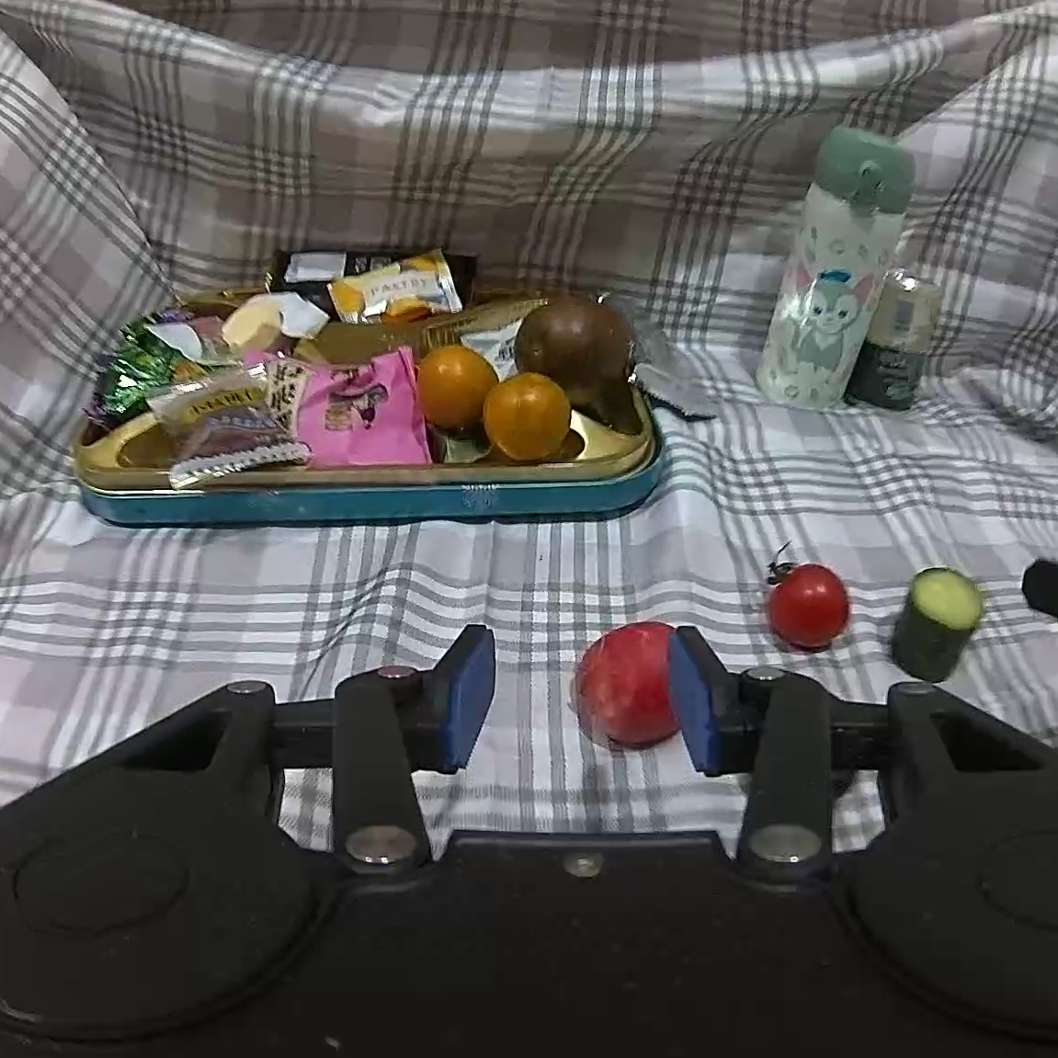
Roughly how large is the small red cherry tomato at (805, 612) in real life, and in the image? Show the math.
True size ≈ 3.7 cm
Endpoints: (801, 650), (812, 562)
Size in pixels = √((812 − 801)² + (650 − 562)²) = 89 px
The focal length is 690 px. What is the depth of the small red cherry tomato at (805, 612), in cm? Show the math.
Distance = focal length × true size / size in pixels = 690 × 3.7 / 89 = 28.7 cm
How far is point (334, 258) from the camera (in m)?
0.426
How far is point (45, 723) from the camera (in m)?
0.191
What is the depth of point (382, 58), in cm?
36.6
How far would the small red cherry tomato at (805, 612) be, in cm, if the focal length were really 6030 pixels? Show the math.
Distance = focal length × true size / size in pixels = 6030 × 3.7 / 89 = 250.7 cm
